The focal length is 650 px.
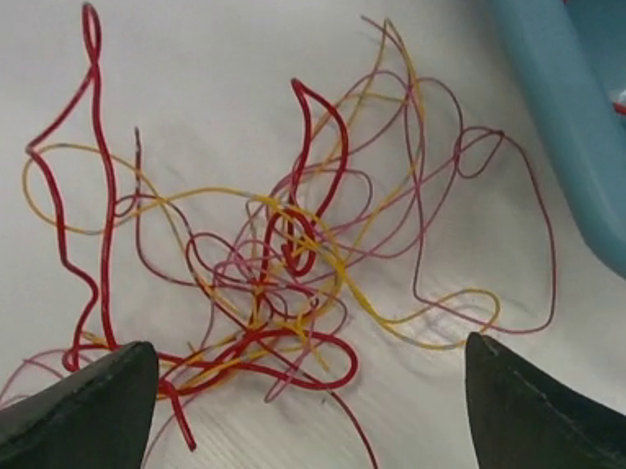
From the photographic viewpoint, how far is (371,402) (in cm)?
25.4

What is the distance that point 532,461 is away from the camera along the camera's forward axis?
0.10 metres

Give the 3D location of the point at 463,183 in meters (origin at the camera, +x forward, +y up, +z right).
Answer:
(0.272, 0.021, 0.063)

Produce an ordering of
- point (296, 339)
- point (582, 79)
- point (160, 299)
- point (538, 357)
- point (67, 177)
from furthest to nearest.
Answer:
point (67, 177), point (160, 299), point (296, 339), point (538, 357), point (582, 79)

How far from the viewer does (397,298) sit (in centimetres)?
26.5

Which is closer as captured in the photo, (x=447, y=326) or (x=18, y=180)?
(x=447, y=326)

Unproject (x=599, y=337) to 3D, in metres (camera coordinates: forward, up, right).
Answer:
(0.241, -0.039, 0.109)

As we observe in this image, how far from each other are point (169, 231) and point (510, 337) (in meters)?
0.16

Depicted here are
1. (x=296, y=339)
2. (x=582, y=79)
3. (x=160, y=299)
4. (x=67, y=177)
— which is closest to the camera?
(x=582, y=79)

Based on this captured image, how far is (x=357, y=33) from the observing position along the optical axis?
307 mm

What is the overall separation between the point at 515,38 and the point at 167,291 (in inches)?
7.15

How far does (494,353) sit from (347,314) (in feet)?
0.47

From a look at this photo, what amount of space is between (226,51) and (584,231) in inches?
8.27

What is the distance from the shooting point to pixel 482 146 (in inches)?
10.84

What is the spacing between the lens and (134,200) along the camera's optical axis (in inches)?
12.21

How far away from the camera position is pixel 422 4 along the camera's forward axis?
30.3 cm

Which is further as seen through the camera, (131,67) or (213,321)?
(131,67)

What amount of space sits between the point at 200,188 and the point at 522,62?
165 millimetres

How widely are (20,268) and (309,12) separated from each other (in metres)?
0.19

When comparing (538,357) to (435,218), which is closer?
(538,357)

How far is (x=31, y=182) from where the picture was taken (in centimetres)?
32.9

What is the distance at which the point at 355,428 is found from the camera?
253mm

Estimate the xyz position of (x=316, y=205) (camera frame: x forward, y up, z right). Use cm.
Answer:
(28.6, 1.3, 0.2)
